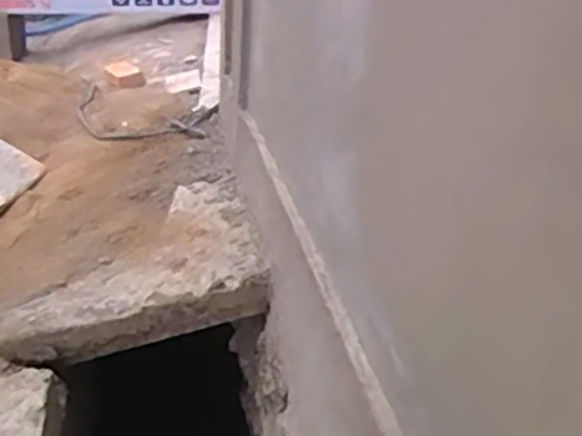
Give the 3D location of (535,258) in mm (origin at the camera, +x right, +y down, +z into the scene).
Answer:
(137, 23, 452)

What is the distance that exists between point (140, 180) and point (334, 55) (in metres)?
0.750

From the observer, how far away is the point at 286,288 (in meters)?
1.064

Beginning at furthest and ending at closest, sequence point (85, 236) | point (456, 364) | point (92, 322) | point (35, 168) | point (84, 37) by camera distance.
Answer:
point (84, 37)
point (35, 168)
point (85, 236)
point (92, 322)
point (456, 364)

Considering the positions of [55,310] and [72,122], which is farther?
[72,122]

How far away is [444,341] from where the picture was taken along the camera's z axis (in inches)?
22.35

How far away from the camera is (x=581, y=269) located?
407 millimetres

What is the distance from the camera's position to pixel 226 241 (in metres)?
1.286

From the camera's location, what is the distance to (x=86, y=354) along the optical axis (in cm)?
114.8

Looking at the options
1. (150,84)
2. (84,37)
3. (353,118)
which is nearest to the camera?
(353,118)

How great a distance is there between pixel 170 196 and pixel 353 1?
0.774 metres

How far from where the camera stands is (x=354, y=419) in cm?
73.2

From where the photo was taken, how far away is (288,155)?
42.64 inches

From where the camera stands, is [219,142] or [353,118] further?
[219,142]

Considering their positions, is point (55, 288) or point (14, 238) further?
point (14, 238)

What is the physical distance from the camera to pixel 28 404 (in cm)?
100.9

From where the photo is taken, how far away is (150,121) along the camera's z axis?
172.7 cm

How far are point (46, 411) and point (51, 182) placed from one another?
23.41 inches

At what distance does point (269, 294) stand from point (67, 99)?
81.9 cm

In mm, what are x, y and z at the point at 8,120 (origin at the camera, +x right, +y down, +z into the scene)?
(-570, -197, 1575)

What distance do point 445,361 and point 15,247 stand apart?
3.193ft

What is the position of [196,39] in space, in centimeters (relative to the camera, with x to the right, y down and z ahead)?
(-31.9, -60.0, 266.4)

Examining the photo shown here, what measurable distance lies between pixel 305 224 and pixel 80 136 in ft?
2.645
